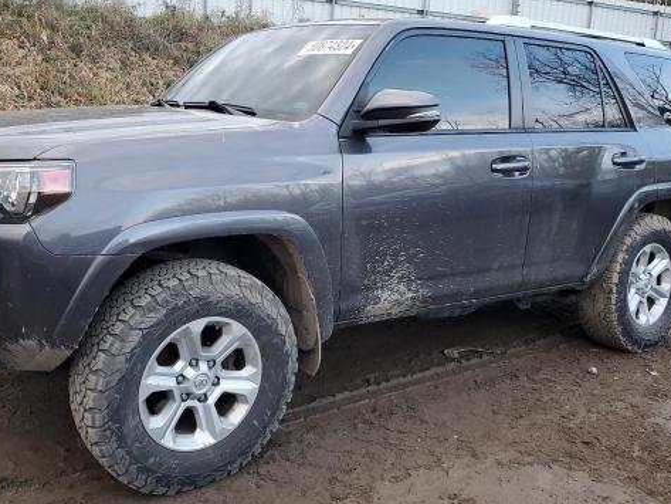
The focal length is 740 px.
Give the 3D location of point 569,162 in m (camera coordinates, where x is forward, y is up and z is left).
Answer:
(4.03, 0.49, -1.27)

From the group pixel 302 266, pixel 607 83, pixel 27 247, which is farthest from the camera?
pixel 607 83

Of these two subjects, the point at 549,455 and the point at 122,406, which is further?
the point at 549,455

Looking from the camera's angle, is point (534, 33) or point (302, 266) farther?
point (534, 33)

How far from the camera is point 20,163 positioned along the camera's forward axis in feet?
8.11

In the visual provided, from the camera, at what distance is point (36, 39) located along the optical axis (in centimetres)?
1193

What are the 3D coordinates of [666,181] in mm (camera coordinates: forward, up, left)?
(4637, 441, -2042)

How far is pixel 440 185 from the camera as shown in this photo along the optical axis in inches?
135

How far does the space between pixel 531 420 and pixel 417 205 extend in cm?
122

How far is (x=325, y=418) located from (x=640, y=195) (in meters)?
2.35

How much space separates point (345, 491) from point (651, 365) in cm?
248

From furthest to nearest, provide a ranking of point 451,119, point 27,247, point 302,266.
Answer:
point 451,119
point 302,266
point 27,247

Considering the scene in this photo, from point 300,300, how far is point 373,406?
848 mm

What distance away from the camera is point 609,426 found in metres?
3.65

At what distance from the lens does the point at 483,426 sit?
3554 millimetres

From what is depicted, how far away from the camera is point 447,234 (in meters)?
3.50

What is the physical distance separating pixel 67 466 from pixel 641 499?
2299 millimetres

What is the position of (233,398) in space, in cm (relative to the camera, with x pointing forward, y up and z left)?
(299, -59, 41)

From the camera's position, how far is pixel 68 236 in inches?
96.9

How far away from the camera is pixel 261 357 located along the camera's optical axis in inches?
116

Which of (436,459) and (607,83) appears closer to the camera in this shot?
(436,459)

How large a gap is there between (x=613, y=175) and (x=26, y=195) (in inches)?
126

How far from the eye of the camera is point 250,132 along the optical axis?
2948 mm
